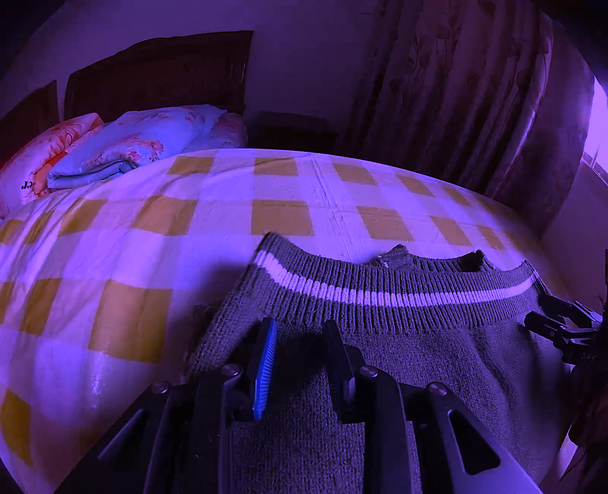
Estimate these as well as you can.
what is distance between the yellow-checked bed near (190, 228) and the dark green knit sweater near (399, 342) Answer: 184 millimeters
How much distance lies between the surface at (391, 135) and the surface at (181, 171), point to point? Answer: 1054 millimeters
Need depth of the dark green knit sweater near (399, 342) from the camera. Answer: 130 millimeters
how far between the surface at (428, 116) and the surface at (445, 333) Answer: 920 millimeters
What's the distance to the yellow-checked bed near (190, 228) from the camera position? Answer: 186 millimeters
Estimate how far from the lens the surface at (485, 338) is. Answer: 132 millimeters
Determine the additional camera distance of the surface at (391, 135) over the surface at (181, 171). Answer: 704 millimeters
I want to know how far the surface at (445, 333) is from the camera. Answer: 134 millimeters
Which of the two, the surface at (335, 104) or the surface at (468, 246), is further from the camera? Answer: the surface at (335, 104)
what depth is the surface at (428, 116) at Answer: 674 millimeters
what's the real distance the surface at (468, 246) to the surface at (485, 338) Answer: 155 millimeters
